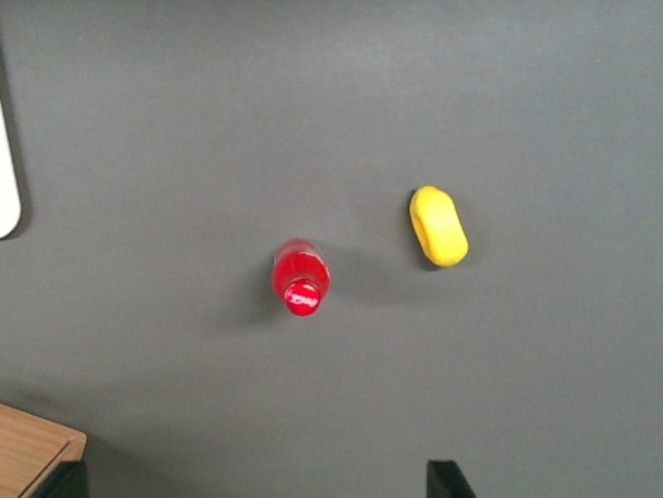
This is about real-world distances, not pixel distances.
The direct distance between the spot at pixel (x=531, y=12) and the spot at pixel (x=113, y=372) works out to 59.1 centimetres.
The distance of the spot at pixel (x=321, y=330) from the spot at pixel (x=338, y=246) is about 9.6 centimetres.
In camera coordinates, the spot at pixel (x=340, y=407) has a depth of 65.5 centimetres.
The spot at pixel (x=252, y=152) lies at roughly 60.9 centimetres from the camera.
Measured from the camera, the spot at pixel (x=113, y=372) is 62.4 centimetres away.
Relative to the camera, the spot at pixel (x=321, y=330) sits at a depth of 64.1 centimetres.
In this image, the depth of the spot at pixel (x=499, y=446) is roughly 67.9 centimetres.
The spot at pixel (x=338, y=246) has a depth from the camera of 63.1 centimetres.
